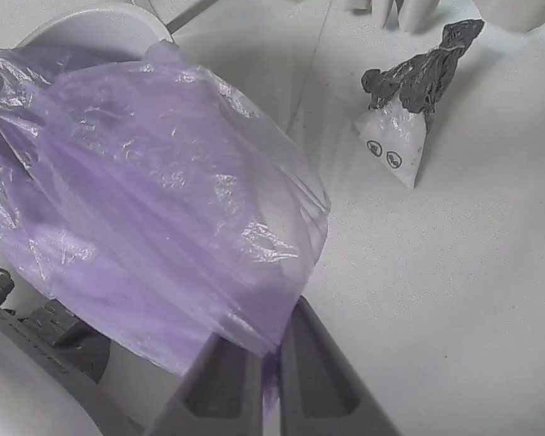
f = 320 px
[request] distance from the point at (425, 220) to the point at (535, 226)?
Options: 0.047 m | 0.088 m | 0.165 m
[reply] 0.165 m
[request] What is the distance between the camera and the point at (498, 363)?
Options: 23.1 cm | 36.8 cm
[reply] 36.8 cm
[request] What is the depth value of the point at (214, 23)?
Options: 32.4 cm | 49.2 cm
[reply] 49.2 cm
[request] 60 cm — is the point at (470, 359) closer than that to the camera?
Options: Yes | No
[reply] Yes
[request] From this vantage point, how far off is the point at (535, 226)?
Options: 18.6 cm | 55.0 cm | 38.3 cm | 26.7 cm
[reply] 38.3 cm
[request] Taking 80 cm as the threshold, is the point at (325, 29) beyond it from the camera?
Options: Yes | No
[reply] No
